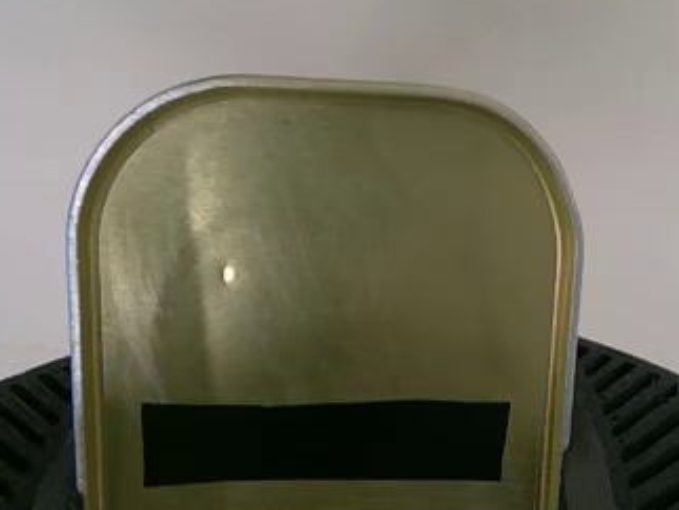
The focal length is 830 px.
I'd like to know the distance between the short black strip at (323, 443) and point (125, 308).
Approximately 0.026 m.
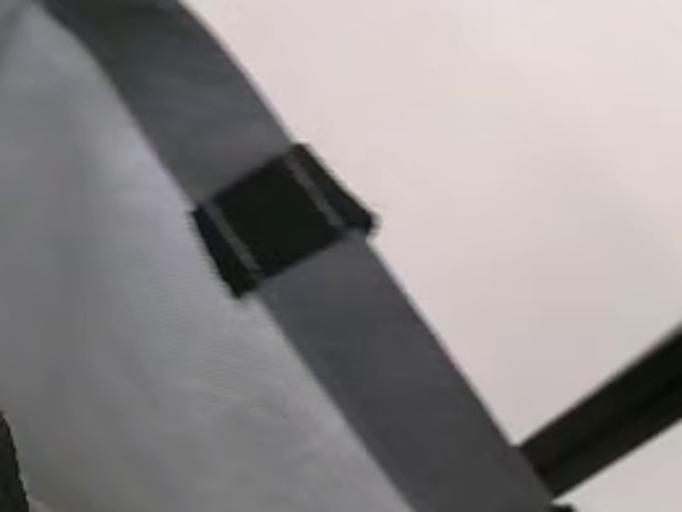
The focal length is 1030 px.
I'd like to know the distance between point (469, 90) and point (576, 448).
Approximately 0.211 m.
